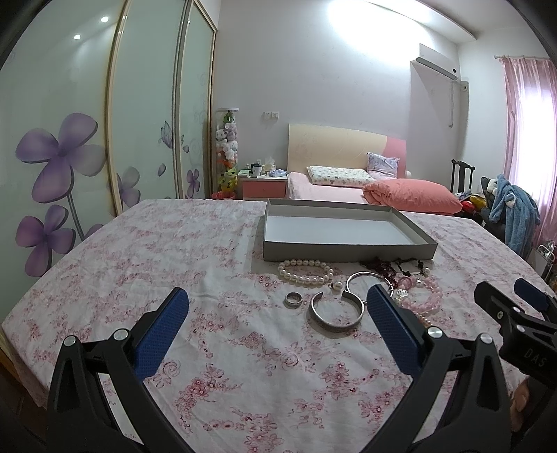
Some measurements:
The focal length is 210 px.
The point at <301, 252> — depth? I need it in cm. 32.0
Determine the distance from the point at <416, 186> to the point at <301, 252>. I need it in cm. 142.6
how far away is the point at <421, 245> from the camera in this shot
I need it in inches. 12.6
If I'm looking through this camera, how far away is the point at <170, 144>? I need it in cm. 137.0
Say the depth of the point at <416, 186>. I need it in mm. 1308
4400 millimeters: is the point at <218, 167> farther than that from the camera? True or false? False.
